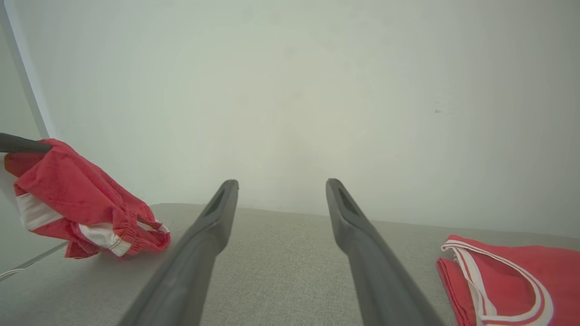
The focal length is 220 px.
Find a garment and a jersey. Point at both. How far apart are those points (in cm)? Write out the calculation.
Garment: pixel (76, 203), depth ≈ 27.6 cm
Jersey: pixel (511, 280), depth ≈ 21.5 cm
Difference in the image plane ≈ 50.5 cm
Depth difference = 27.6 − 21.5 = 6.1 cm
Total distance = √(difference in the image plane² + depth difference²) = √(50.5² + 6.1²) = 50.9 cm
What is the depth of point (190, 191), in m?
0.746
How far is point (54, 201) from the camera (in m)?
0.261
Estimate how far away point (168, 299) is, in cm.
5.6
